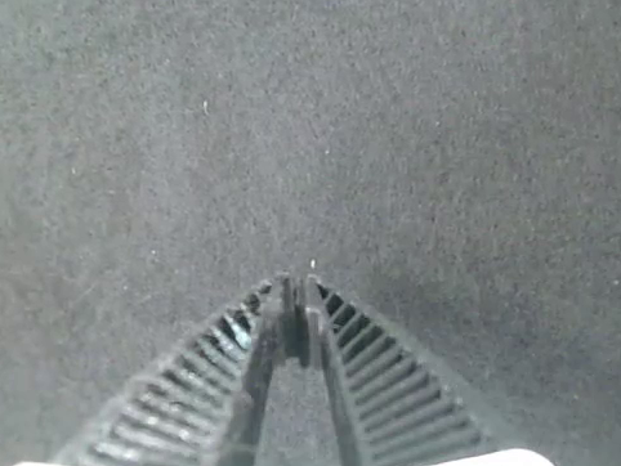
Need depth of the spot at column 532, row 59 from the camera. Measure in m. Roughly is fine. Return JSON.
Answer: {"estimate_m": 0.13}
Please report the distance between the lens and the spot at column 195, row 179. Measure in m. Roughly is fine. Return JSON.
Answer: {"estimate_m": 0.15}
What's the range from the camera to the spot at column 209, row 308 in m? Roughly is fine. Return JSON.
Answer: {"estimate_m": 0.15}
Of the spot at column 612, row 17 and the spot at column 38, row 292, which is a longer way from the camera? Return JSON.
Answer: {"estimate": "spot at column 38, row 292"}
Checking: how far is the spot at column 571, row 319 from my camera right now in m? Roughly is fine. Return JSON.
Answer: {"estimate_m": 0.13}
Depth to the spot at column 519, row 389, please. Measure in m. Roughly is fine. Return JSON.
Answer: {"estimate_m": 0.13}
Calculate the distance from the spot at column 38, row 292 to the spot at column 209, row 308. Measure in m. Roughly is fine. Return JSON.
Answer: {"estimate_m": 0.05}
